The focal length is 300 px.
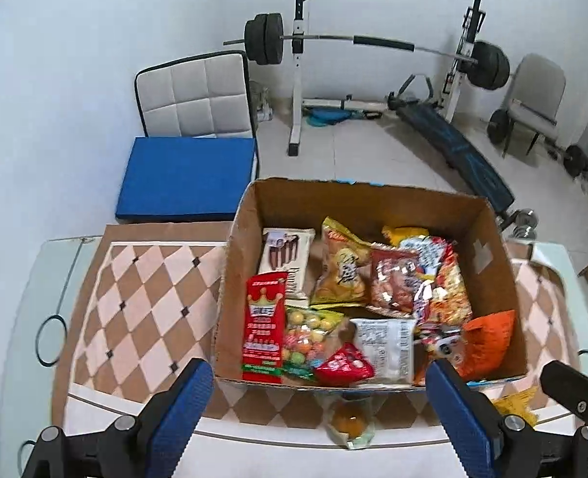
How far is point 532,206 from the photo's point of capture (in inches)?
54.99

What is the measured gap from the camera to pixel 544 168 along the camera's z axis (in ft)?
5.338

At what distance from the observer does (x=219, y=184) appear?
840mm

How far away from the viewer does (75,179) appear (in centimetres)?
58.5

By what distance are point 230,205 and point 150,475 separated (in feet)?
2.628

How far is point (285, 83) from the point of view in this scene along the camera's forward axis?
179.8 centimetres

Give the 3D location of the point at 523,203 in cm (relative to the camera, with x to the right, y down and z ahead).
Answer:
(138.5, -26.7, 141.1)

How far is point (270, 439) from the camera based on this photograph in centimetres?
28.8

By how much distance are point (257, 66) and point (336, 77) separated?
50.8cm

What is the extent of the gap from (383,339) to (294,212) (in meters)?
0.204

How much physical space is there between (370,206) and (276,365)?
23.3 centimetres

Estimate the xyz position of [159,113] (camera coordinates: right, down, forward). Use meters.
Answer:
(-0.441, -0.415, 0.840)

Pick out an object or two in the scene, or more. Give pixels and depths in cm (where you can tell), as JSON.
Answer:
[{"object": "yellow packet", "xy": [517, 404]}, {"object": "barbell rack", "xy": [297, 45], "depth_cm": 134.7}, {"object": "orange-brown sweet", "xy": [352, 421], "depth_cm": 29.5}, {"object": "red crown pack", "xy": [262, 331], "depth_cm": 32.7}, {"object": "blue cushion", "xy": [187, 181], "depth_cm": 82.5}, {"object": "open cardboard box", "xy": [495, 249], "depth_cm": 33.4}]

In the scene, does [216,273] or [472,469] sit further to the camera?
[216,273]

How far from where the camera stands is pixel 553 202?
4.662ft

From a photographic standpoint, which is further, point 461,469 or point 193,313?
point 193,313

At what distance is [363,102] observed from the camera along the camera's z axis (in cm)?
179.2

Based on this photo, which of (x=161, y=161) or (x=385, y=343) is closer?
(x=385, y=343)
